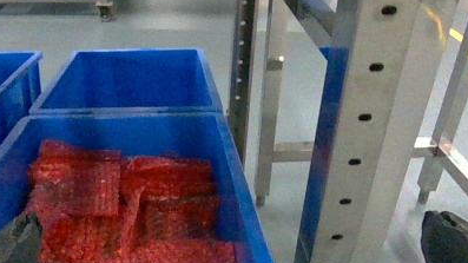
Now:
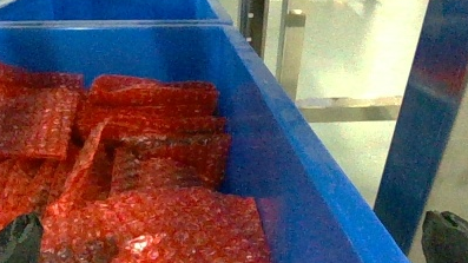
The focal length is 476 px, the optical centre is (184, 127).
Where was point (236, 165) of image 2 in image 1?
[222, 218]
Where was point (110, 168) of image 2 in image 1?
[144, 218]
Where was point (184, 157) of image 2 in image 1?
[190, 210]
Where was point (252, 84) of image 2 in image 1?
[230, 177]
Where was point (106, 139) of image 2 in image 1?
[141, 200]
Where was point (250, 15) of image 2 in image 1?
[238, 80]
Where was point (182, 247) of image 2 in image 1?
out of view
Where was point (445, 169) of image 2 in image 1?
[319, 239]
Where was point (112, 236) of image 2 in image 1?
out of view
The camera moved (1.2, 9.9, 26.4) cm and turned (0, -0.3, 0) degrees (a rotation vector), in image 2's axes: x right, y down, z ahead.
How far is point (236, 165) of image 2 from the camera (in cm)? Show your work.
Match in image 1: (222, 218)
Lens distortion: small
With the camera's turn undone = (222, 218) rotated by (0, 0.3, 0) degrees = (225, 218)
Parallax in y = 218 - 165 = 53 px
Pixels from centre = 218 - 127 = 91 px
Depth = (focal length × move down - pixels from centre × move ahead) / parallax = (476 × 9.9 - 91 × 26.4) / 53 = (4712.4 - 2402.4) / 53 = 2310 / 53 = 43.6 cm
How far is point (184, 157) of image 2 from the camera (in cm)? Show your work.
Match in image 1: (190, 210)
Lens distortion: small
With the camera's turn undone = (190, 210) rotated by (0, 0.3, 0) degrees = (192, 210)
Parallax in y = 210 - 157 = 53 px
Pixels from centre = 210 - 127 = 83 px
Depth = (focal length × move down - pixels from centre × move ahead) / parallax = (476 × 9.9 - 83 × 26.4) / 53 = (4712.4 - 2191.2) / 53 = 2521.2 / 53 = 47.6 cm
